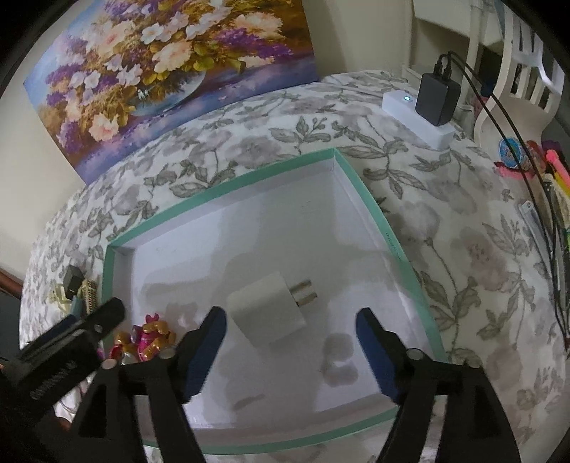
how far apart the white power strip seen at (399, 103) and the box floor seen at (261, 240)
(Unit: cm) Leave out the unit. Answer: 27.3
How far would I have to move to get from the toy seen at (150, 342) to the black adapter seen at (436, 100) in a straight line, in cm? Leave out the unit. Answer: 40.2
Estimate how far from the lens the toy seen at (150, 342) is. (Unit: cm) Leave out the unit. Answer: 15.2
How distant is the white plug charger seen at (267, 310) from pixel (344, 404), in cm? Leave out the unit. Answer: 9.7
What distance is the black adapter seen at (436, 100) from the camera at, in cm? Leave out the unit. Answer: 17.3
